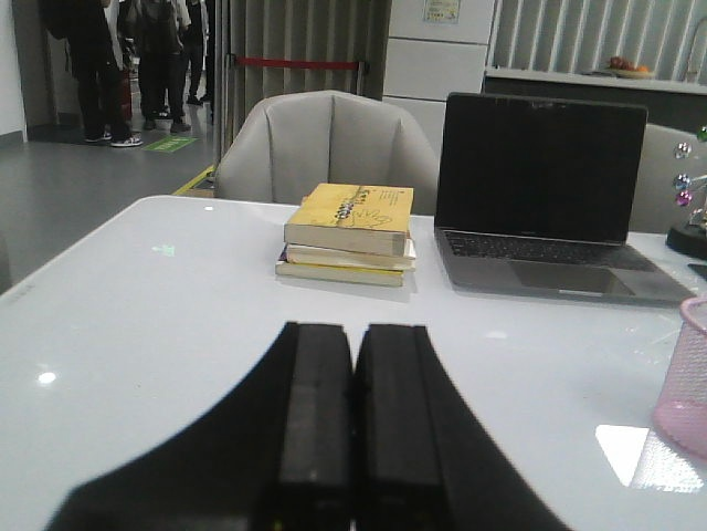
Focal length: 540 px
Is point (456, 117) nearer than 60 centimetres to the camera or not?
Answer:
nope
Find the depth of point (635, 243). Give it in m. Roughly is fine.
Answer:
approximately 0.88 metres
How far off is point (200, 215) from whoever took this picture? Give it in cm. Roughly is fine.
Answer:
approximately 83 centimetres
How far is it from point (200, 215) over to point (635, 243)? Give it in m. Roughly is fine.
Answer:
approximately 0.69 metres
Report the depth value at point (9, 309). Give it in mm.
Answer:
approximately 523 millimetres
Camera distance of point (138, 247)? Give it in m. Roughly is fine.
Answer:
approximately 0.69 metres
